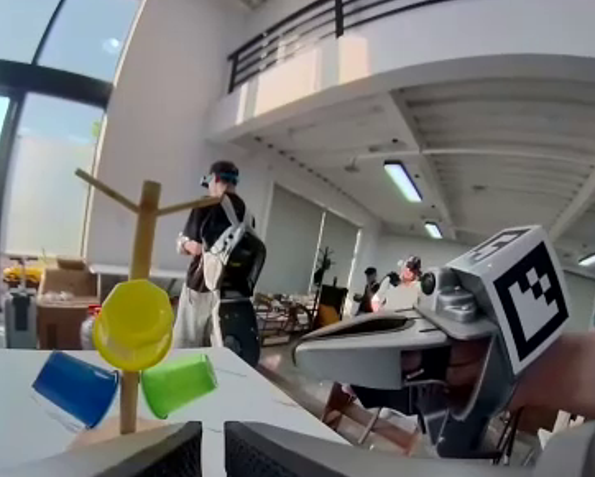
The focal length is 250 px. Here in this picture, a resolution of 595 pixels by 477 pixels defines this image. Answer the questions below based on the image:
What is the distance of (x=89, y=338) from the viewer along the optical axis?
113.7 cm

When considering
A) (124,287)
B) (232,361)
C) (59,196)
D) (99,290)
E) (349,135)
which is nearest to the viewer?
(124,287)

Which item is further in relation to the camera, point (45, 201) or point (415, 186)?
point (415, 186)

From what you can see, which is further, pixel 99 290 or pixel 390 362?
pixel 99 290

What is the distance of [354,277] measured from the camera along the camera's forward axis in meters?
5.600

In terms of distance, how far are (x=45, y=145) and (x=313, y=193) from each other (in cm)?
402.3

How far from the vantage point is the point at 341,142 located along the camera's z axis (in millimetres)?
3267

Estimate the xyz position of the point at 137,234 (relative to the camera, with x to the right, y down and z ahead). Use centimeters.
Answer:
(-14.9, -1.0, 20.4)

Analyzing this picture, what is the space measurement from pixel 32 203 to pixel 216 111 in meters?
2.308

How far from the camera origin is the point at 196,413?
325mm

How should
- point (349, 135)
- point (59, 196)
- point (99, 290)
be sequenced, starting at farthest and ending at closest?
point (349, 135) → point (59, 196) → point (99, 290)

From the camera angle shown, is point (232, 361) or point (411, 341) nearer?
point (411, 341)

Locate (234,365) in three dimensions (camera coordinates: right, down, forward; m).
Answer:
(-0.146, 0.319, 0.554)

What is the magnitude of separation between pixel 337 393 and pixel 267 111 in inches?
95.13

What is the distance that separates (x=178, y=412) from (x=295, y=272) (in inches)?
170.16

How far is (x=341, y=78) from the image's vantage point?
180.9cm

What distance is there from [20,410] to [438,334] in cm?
50.9

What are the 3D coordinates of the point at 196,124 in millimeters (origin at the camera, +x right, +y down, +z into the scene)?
(-1126, -1438, 2810)

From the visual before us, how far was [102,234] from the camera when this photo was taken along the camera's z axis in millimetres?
1993

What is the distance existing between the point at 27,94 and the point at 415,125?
3.816 m

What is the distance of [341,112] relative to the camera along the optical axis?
262.7cm

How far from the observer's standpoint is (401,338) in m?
0.154

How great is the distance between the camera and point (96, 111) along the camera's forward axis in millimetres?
2089
